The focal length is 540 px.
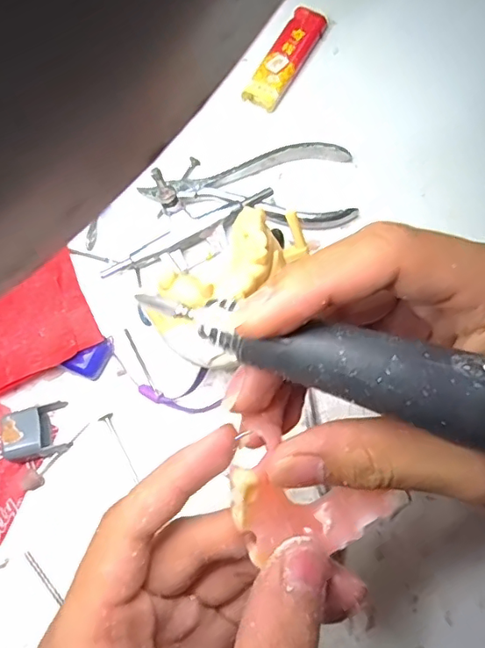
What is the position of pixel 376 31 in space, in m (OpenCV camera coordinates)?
(0.110, -0.239, 0.438)

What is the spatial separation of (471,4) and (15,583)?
1.565ft

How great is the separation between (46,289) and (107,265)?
0.036m

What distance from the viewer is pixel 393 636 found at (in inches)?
9.28

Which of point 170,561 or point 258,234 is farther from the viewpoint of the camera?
point 258,234

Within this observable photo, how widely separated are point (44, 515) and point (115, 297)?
0.114 m

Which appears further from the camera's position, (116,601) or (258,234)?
(258,234)

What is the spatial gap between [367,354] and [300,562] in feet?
0.217

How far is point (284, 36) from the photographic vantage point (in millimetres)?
342

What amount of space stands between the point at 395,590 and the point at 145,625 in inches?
5.11

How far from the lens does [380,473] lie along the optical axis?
0.499ft

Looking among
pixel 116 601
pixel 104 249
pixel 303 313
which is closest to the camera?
pixel 303 313

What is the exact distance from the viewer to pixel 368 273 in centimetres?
13.5

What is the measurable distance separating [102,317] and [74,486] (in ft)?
0.285

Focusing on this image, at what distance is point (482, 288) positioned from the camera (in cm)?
14.0

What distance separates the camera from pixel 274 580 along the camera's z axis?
15.4 centimetres

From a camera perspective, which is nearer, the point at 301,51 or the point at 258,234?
the point at 258,234

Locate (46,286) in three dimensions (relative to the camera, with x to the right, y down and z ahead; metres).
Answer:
(-0.101, -0.019, 0.282)

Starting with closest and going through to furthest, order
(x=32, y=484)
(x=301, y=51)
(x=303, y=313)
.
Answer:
(x=303, y=313), (x=32, y=484), (x=301, y=51)

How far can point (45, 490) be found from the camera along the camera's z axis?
0.859 ft

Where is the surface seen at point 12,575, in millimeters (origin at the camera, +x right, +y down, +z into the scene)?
(-105, 115, 250)

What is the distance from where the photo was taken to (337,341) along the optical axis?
14.0 cm

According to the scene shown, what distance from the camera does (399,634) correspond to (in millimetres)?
236
